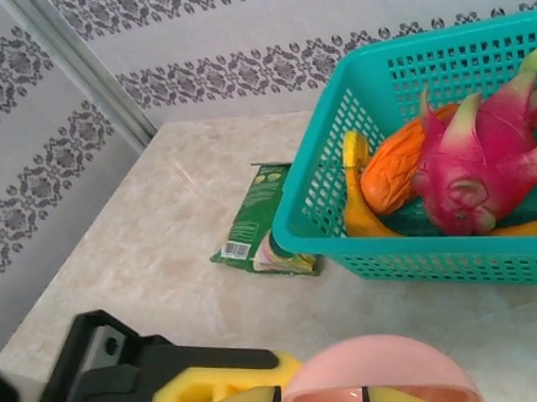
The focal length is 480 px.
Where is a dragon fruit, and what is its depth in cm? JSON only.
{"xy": [482, 164], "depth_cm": 36.9}
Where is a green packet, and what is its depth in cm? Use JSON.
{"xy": [251, 249], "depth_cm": 51.6}
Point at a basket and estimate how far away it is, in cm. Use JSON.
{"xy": [378, 80], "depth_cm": 51.8}
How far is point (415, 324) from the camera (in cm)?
41.2
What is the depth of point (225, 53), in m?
0.639
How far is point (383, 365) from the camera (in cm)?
10.7
